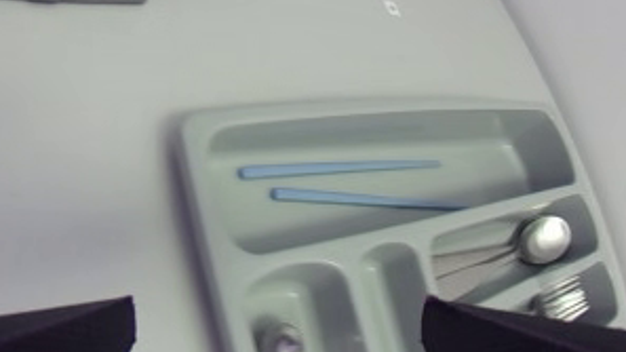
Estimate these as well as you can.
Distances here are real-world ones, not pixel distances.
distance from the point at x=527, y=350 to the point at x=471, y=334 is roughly 1.8 cm
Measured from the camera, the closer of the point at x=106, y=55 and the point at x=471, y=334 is the point at x=471, y=334.
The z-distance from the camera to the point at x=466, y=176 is 39.8 cm.
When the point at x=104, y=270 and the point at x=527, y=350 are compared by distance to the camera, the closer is the point at x=527, y=350.
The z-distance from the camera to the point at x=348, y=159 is 33.1 cm.
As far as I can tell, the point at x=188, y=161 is 23.5 cm from the camera.
